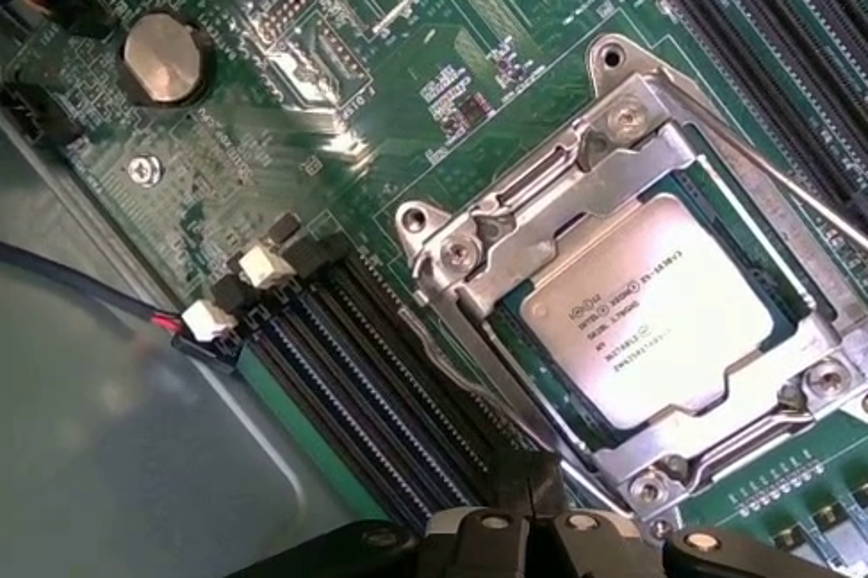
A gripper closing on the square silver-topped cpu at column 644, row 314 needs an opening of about 4.2 cm.
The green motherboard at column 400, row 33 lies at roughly 15.4 cm from the camera.
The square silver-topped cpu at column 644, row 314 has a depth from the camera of 14.8 cm.
